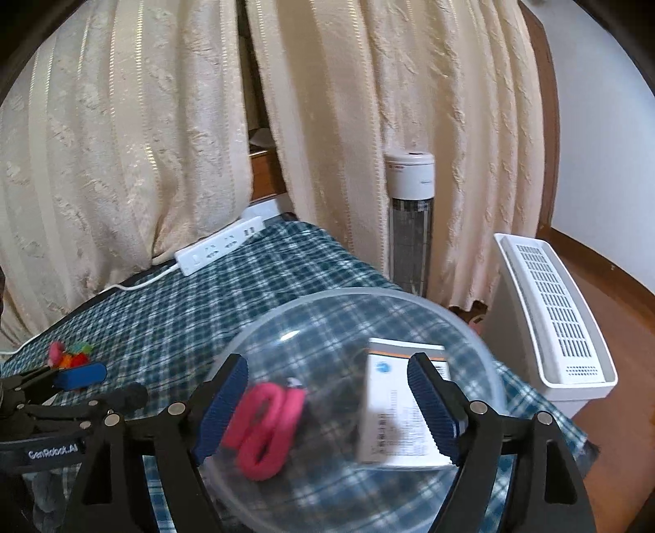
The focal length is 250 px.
How far from the camera would you say the spot at pixel (432, 390) is? In millimeters, please. Number only.
=> 83
Give me the range from the camera to the spot at pixel (262, 228). In millimeters, please. Number only.
=> 490
Measure the straight-line distance from the spot at pixel (170, 312) to the spot at pixel (480, 394). In millimeters, please. Number only.
=> 404
